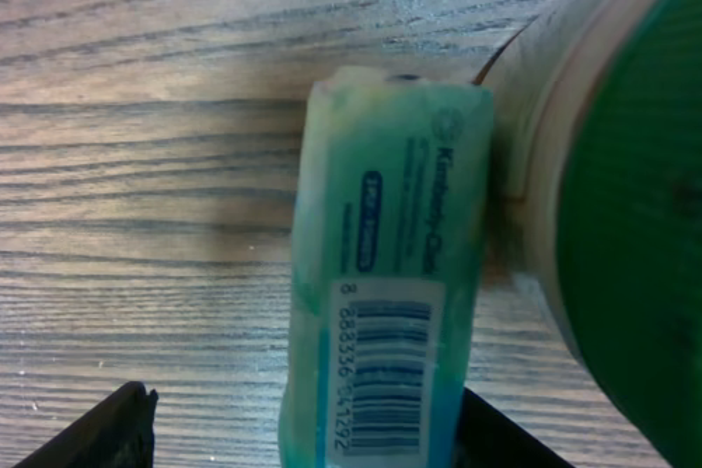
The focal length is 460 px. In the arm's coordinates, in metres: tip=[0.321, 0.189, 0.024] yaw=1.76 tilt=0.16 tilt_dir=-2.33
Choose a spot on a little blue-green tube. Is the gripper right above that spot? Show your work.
Little blue-green tube: pixel (393, 181)
Going straight down, the gripper lands at: (320, 333)
Gap right in the picture ~ 0.012 m
Gap up in the picture ~ 0.052 m
Picture right, in the arm's axes = (cos(yaw), sin(yaw)) = (cos(1.76), sin(1.76)) = (-0.188, 0.982)
Picture up, in the arm's axes = (-sin(yaw), cos(yaw)) = (-0.982, -0.188)
Move = gap right * picture right + gap up * picture up = 0.012 * (-0.188, 0.982) + 0.052 * (-0.982, -0.188) = (-0.053, 0.002) m
Goal = tip + move = (0.321, 0.189) + (-0.053, 0.002) = (0.268, 0.191) m
Distance to move = sqrt((-0.053)**2 + 0.002**2) = 0.053 m
Lined up (within 0.02 m)? 0.053 >= 0.02, so no
